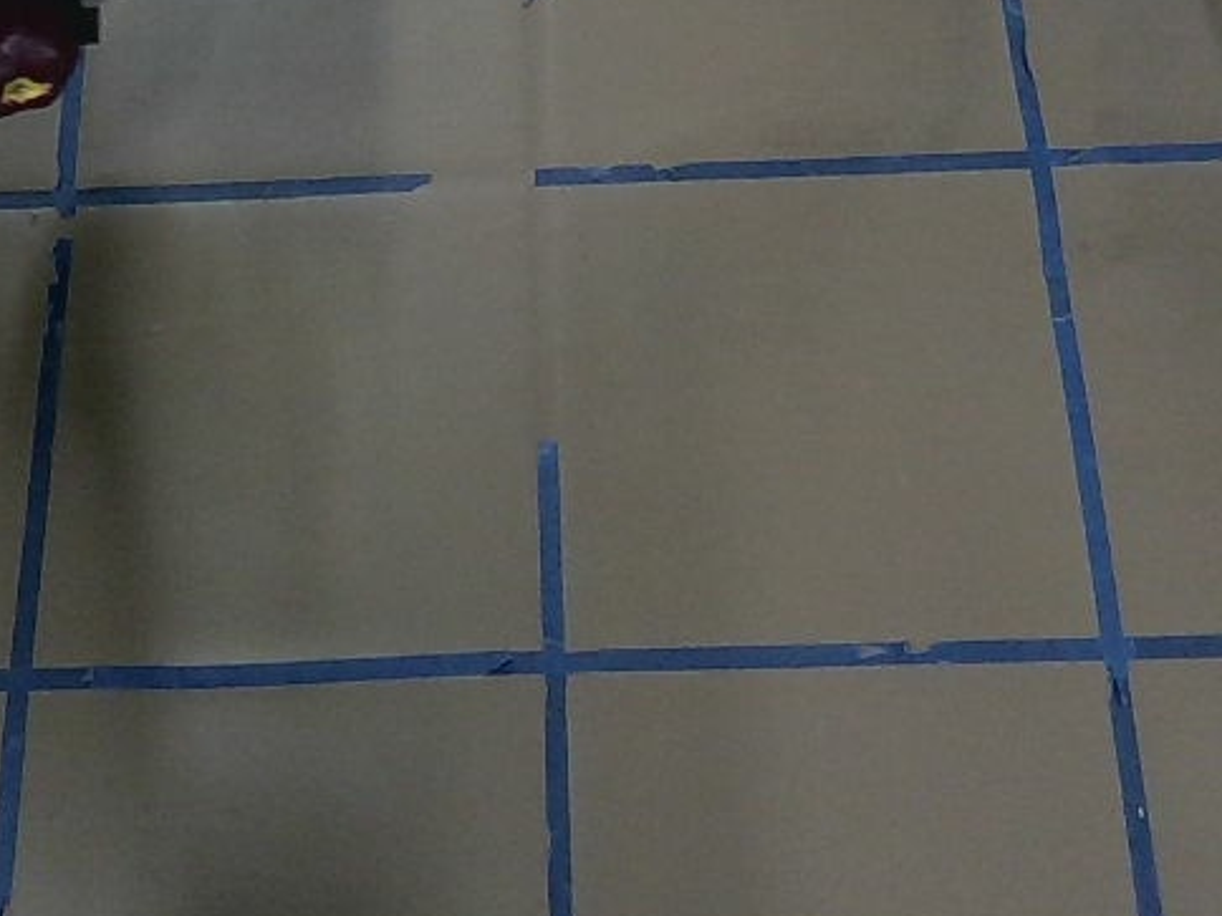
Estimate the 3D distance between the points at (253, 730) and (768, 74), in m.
0.407
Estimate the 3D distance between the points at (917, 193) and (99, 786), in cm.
47.1
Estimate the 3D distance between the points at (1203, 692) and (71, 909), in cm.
49.6
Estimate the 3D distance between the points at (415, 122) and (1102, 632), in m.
0.406
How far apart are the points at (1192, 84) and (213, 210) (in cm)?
49.6
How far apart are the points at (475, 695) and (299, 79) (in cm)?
32.7
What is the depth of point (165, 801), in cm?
77.1
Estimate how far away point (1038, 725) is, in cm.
76.7
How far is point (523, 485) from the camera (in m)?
0.823
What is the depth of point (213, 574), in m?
0.807
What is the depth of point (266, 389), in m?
0.842
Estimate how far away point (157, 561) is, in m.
0.812
